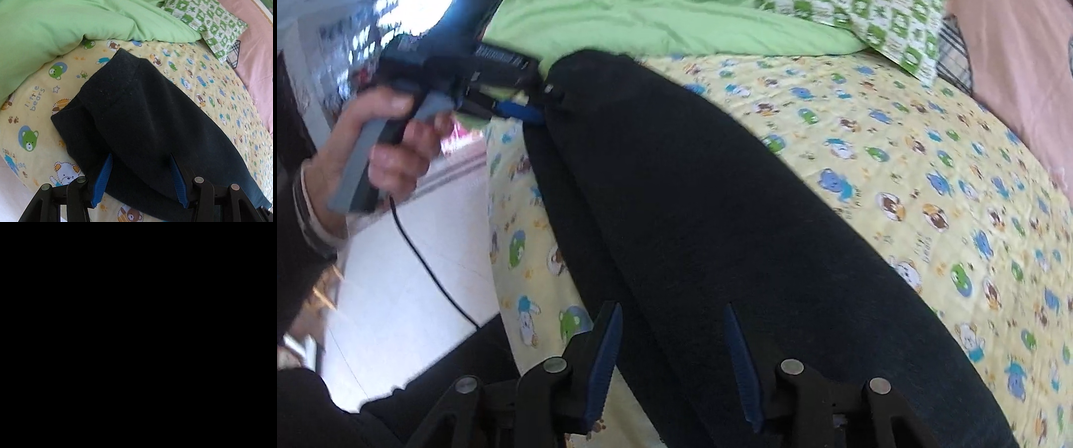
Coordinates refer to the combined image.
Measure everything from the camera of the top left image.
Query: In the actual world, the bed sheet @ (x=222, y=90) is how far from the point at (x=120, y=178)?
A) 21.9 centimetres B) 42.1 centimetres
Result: B
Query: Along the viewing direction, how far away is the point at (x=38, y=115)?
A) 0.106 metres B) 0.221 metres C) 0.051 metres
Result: A
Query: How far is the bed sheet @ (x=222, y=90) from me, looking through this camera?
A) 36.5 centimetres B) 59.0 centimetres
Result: A
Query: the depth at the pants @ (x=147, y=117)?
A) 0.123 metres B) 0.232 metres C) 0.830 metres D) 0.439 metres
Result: A
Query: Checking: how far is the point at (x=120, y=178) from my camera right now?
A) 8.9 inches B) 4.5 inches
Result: B
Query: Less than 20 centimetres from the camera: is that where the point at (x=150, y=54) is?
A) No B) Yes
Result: A
